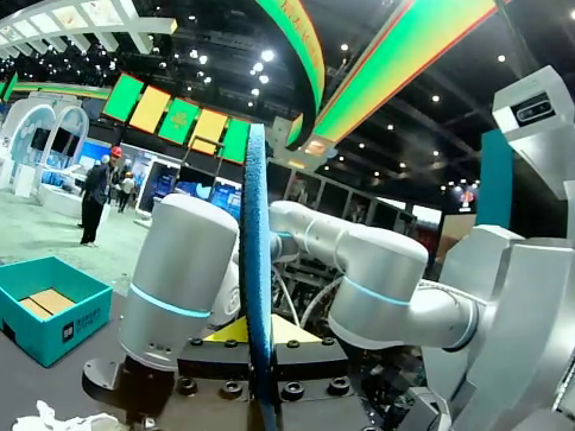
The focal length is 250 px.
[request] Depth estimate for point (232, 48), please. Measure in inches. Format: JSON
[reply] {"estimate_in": 184.3}
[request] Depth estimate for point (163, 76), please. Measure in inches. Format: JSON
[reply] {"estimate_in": 230.5}
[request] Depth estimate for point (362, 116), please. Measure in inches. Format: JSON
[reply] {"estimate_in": 210.0}
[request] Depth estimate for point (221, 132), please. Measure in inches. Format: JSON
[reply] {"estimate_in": 253.7}
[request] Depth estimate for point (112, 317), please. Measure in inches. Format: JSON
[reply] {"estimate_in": 27.1}
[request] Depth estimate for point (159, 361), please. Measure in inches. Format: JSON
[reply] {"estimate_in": 8.2}
